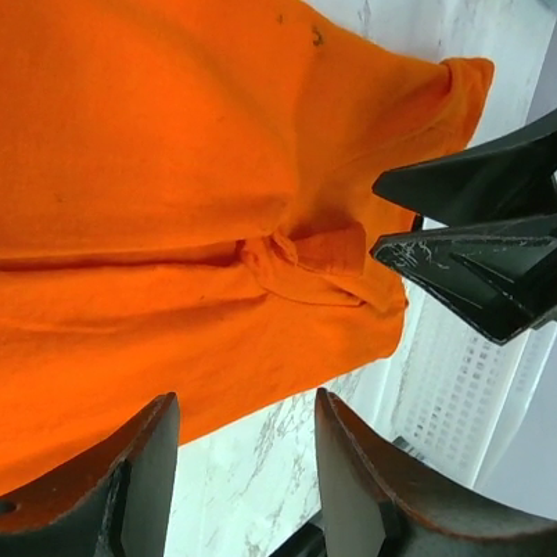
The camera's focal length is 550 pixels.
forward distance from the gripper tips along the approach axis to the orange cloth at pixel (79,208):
7.2 centimetres.
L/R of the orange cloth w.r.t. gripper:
Left.
